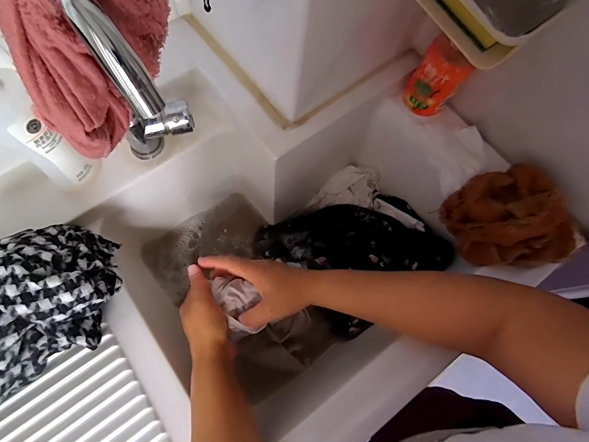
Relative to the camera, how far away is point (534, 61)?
401 millimetres

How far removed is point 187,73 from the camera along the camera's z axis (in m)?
0.488

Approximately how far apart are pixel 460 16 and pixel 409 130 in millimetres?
175

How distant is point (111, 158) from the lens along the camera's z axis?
1.531 feet

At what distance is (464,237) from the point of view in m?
0.471

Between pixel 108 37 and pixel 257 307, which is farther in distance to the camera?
pixel 257 307

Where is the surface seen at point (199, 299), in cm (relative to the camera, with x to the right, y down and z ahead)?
(-11.5, 9.3, 40.0)

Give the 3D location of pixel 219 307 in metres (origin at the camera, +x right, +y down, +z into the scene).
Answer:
(-0.094, 0.106, 0.416)

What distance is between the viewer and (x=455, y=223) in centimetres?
48.1

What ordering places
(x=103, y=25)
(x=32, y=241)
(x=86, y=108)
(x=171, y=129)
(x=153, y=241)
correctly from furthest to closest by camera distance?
(x=153, y=241)
(x=171, y=129)
(x=32, y=241)
(x=86, y=108)
(x=103, y=25)

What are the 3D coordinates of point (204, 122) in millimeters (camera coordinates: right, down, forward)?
(-135, -145, 502)

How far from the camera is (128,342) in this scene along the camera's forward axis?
410mm

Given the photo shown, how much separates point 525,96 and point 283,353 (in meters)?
0.483

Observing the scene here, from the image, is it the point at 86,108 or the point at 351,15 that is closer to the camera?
the point at 86,108

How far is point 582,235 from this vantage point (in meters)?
0.471

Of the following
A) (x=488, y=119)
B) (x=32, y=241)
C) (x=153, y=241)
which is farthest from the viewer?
(x=153, y=241)

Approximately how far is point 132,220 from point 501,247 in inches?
20.34

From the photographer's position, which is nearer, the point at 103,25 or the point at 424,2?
the point at 103,25

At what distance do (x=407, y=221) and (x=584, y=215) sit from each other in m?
0.214

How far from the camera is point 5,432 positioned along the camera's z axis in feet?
1.258

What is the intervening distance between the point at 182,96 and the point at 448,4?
348 mm

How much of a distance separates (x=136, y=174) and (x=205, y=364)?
10.92 inches

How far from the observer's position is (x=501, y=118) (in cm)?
47.5
